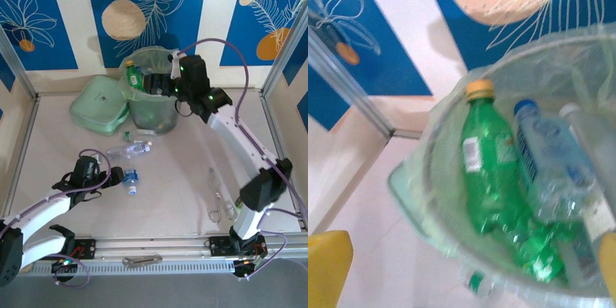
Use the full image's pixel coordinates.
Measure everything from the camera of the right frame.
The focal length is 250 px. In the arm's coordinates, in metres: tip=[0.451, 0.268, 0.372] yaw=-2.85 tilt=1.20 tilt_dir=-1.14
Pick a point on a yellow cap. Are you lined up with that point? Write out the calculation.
Yellow cap: at (480, 90)
Going straight down, the gripper lands at: (520, 290)
Error right in the picture ≈ -0.018 m
Error up in the picture ≈ 0.192 m
Picture right, in the arm's axes = (cos(yaw), sin(yaw)) = (cos(-2.85), sin(-2.85)) = (-0.958, -0.287)
Picture up, in the arm's axes = (-sin(yaw), cos(yaw)) = (0.287, -0.958)
Move = error right × picture right + error up × picture up = -0.018 × (-0.958, -0.287) + 0.192 × (0.287, -0.958) = (0.072, -0.179) m
Target = tip + move = (0.451, 0.268) + (0.072, -0.179) = (0.523, 0.089) m
Length of the move = √(0.072² + (-0.179)²) = 0.193 m
Lined up (within 0.02 m)? 0.193 ≥ 0.02, so no
